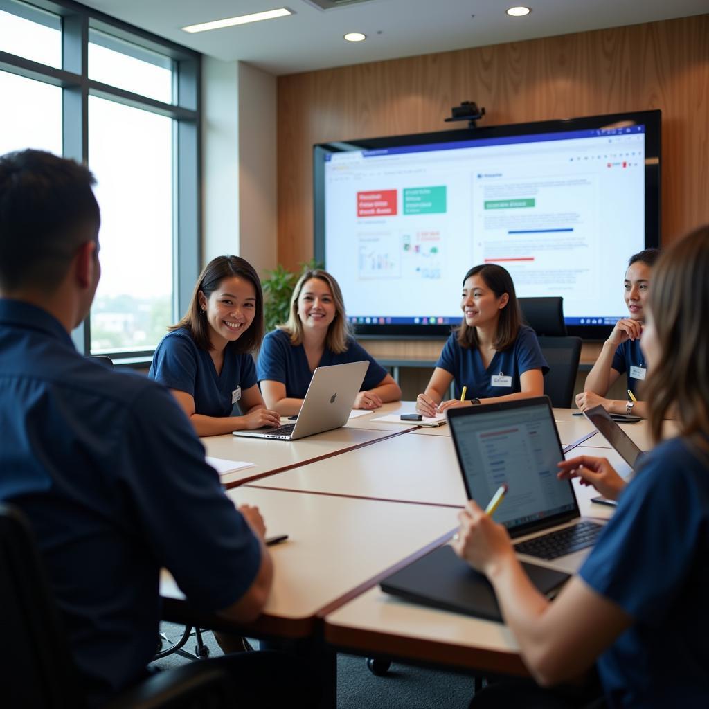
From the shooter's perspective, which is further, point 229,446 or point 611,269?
point 611,269

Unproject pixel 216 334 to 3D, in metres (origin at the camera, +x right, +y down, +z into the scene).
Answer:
(-0.54, -0.08, 2.97)

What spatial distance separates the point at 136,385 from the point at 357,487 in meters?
1.00

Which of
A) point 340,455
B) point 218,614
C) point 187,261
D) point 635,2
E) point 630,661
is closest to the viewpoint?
point 630,661

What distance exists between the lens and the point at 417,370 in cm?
563

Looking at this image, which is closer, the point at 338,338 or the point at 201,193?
the point at 338,338

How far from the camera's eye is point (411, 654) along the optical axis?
106 centimetres

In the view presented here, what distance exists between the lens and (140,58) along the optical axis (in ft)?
17.3

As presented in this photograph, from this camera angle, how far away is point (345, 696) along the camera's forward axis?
94.3 inches

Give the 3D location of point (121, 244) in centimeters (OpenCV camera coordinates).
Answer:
(-158, -75, 515)

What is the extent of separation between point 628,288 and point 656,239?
4.88ft

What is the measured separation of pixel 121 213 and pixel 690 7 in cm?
381

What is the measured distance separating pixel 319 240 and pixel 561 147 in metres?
1.88

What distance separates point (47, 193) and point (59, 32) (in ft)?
14.0

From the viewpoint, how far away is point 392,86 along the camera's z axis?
5586mm

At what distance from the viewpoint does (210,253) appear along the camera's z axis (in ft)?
18.9

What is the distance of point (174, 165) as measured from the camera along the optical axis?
5.74 meters

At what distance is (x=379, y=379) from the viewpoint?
3746mm

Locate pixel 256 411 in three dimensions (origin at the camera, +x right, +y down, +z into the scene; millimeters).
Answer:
(-365, 213, 2826)

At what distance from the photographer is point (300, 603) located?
1.18 metres

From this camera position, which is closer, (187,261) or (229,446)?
(229,446)

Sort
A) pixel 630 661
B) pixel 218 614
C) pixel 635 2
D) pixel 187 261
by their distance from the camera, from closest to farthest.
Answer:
pixel 630 661 → pixel 218 614 → pixel 635 2 → pixel 187 261

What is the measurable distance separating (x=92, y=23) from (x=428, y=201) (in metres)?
2.46
